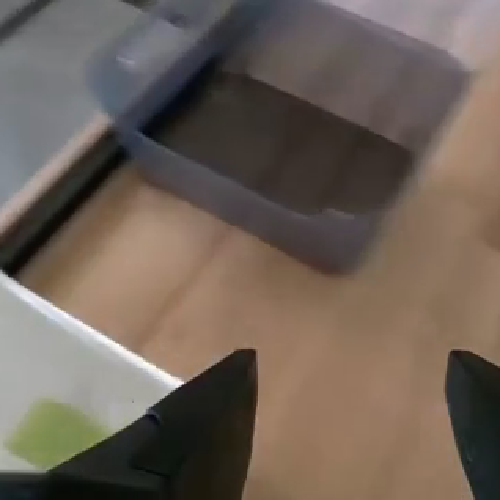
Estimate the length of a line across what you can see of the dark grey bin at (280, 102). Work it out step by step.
Actual size ≈ 20.9 cm
Edge pixels: (130, 32), (411, 175)
Size in pixels = sqrt((411 - 130)^2 + (175 - 32)^2) = 315 px
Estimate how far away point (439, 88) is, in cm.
40.9
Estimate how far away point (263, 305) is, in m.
0.319
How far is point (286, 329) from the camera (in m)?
0.313
